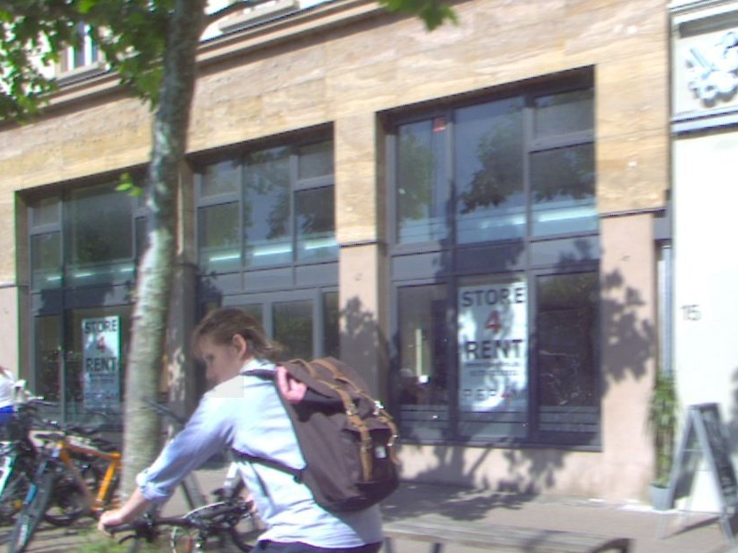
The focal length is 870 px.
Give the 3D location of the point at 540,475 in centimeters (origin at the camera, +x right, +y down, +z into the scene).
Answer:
(198, 220, 978)

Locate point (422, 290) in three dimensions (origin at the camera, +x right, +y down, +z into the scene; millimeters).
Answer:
(754, 186, 11876)

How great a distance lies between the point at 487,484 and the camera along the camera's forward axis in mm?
10162

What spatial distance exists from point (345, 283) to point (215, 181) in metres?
3.75

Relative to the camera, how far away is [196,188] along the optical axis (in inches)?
560

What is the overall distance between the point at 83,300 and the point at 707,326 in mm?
11320

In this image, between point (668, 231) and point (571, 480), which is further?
point (571, 480)

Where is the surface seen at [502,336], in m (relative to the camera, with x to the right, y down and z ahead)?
(1.63, 0.69, 10.48)

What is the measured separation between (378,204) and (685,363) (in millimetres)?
4646

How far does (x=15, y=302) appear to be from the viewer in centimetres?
1712

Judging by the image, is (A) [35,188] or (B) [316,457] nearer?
(B) [316,457]

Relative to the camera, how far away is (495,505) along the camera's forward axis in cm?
938

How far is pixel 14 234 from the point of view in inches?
676

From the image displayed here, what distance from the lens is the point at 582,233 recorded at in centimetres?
976

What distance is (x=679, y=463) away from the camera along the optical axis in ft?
27.7

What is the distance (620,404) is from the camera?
9.06m

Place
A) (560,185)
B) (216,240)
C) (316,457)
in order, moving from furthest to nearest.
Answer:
(560,185), (216,240), (316,457)

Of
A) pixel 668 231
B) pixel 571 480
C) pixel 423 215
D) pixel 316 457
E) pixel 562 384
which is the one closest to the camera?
pixel 316 457

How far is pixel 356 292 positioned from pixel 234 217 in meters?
3.85

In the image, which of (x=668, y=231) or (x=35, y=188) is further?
(x=35, y=188)

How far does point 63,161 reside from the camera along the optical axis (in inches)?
642

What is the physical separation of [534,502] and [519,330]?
6.64ft

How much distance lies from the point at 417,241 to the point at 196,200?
432 cm
